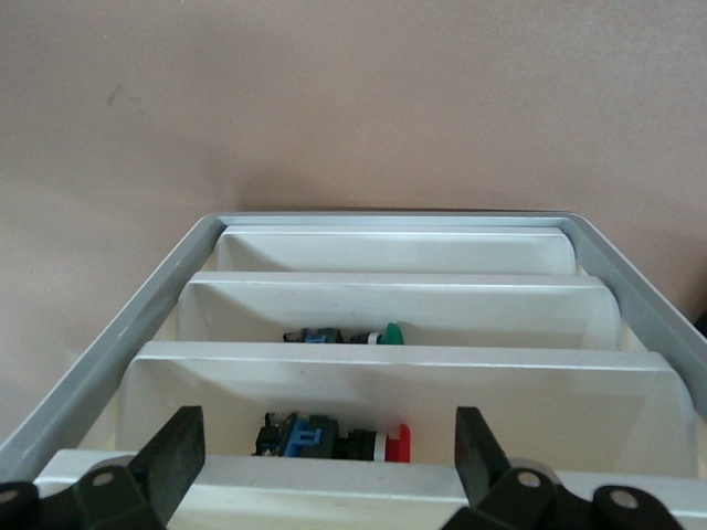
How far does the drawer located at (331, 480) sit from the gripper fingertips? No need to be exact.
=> 2 cm
